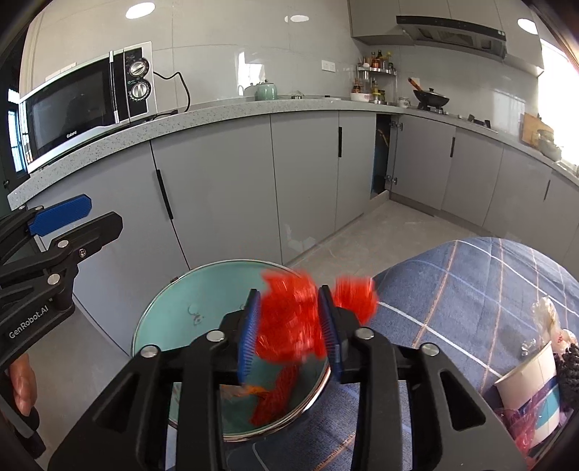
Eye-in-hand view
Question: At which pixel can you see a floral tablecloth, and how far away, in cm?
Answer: no floral tablecloth visible

